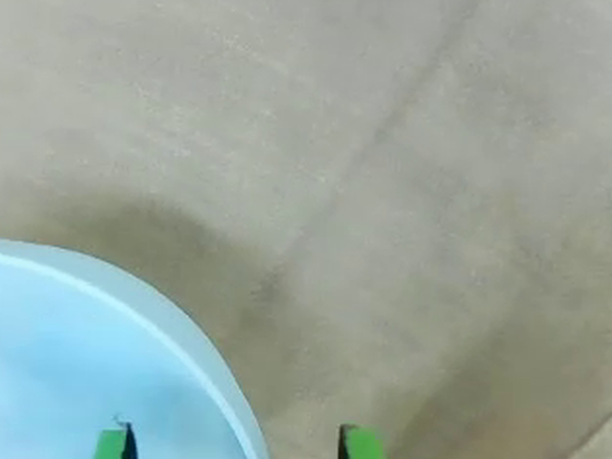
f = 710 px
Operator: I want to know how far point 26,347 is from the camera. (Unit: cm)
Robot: 15.3
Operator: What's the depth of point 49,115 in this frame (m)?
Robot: 0.165
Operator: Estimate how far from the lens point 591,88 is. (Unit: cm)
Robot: 15.6
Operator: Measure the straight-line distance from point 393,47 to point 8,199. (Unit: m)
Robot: 0.103
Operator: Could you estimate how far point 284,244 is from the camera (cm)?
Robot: 17.1
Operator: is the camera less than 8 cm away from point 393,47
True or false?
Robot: false
